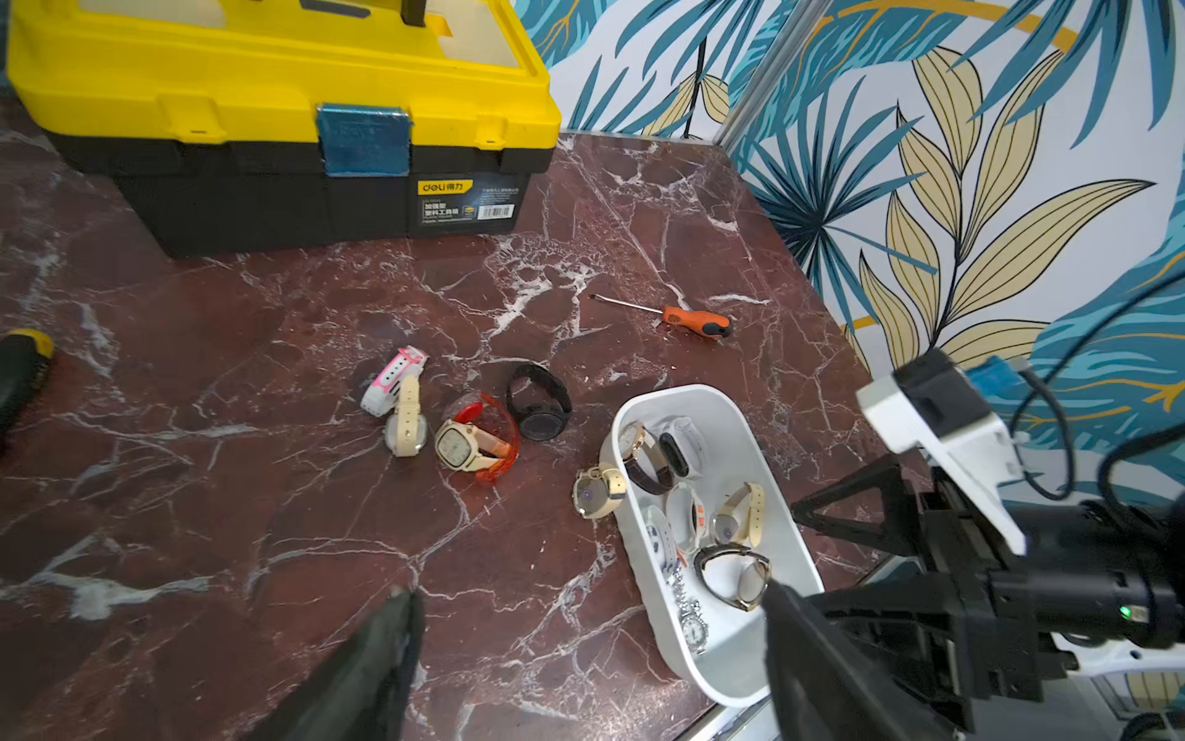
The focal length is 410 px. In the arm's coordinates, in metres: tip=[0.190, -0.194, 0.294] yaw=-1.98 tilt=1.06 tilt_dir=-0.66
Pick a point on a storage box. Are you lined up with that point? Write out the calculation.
Storage box: at (680, 393)
Where the gripper would land if it went straight down: (443, 626)
Error right in the picture ≈ 0.196 m
Error up in the picture ≈ 0.194 m
Picture right, in the arm's axes = (cos(yaw), sin(yaw)) = (cos(-1.98), sin(-1.98)) = (-0.398, -0.917)
Picture up, in the arm's axes = (-sin(yaw), cos(yaw)) = (0.917, -0.398)
Move = error right × picture right + error up × picture up = 0.196 × (-0.398, -0.917) + 0.194 × (0.917, -0.398) = (0.100, -0.257) m
New position = tip + move = (0.190, -0.194) + (0.100, -0.257) = (0.290, -0.451) m
Distance to move = √(0.100² + (-0.257)²) = 0.276 m
Lined up (within 0.02 m)? 0.276 ≥ 0.02, so no
